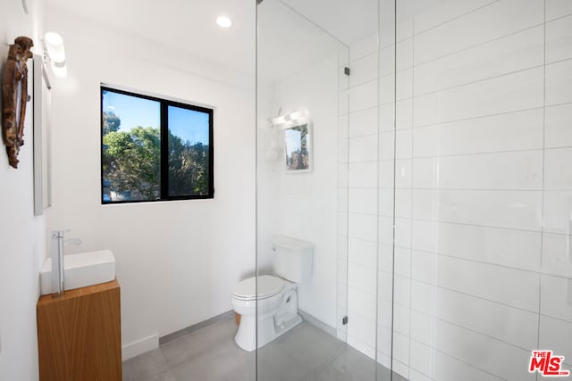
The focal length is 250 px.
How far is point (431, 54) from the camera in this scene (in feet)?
5.07

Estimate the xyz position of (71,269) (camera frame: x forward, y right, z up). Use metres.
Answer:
(1.39, -1.21, -0.44)

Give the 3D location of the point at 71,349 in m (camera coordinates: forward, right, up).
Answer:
(1.29, -1.12, -0.83)

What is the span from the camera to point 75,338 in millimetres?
1296

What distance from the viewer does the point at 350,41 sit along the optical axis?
5.59 feet

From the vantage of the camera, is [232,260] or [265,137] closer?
[265,137]

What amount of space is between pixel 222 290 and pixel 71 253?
1276 mm

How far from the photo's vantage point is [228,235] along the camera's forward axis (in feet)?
8.30

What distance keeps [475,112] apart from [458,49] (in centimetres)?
39

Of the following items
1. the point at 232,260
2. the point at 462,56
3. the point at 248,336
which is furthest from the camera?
the point at 232,260

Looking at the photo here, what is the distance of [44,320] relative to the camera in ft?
4.00

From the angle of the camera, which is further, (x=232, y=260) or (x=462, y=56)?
(x=232, y=260)

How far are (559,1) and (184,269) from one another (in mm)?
2928

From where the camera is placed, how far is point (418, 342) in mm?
1625

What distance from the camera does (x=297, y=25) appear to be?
166cm

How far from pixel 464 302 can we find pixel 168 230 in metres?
2.22

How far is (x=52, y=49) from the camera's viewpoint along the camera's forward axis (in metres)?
1.37

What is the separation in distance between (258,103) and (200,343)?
80.9 inches

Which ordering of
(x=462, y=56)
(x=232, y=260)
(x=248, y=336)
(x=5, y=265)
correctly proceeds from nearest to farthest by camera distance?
1. (x=5, y=265)
2. (x=462, y=56)
3. (x=248, y=336)
4. (x=232, y=260)

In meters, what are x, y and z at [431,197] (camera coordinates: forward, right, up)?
(1.57, 0.93, -0.05)

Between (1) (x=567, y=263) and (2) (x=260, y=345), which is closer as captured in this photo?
(1) (x=567, y=263)

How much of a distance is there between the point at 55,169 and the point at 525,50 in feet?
9.35

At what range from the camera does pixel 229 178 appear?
2.54 m
